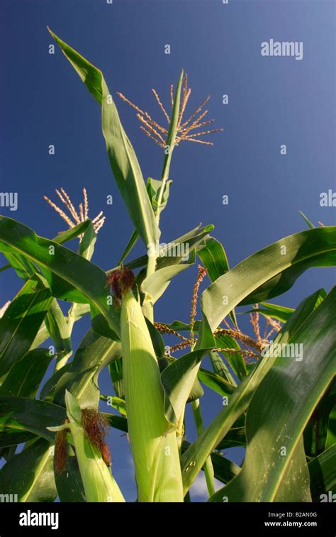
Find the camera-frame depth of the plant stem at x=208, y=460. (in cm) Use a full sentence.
In camera coordinates, the plant stem at x=208, y=460 has a depth of 110.9 cm.
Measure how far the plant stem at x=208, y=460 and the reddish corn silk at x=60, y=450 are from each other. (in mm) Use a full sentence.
The real-world distance between the plant stem at x=208, y=460 and the reddish corn silk at x=60, y=450 is approximately 278 mm.
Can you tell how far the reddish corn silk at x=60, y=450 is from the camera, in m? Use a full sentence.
The estimated depth of the reddish corn silk at x=60, y=450 from the camera is 0.970 m.
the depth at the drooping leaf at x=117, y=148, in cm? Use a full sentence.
The z-distance from the camera to the drooping leaf at x=117, y=148 is 109.0 cm.
